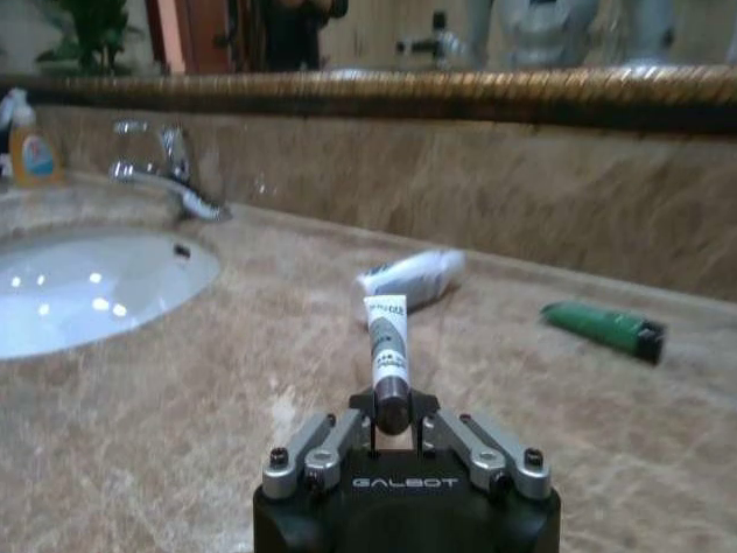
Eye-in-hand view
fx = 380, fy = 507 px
Can you tell how far the spot @ (411, 275) is from the camera? 38.5 cm
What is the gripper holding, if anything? The gripper is holding a small white and grey tube with a dark cap.
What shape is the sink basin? The sink basin is a rounded oval.
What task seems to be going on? Picking up tubes from a bathroom counter
whats closer to the camera pixel (315, 96) or pixel (655, 324) pixel (655, 324)
How far is pixel (280, 131) beyond the small slim white tube @ (386, 342) as seen from the camera? 39.8 cm
I'd like to know the distance between the spot @ (411, 275) and the small slim white tube @ (386, 342). 15.1 cm
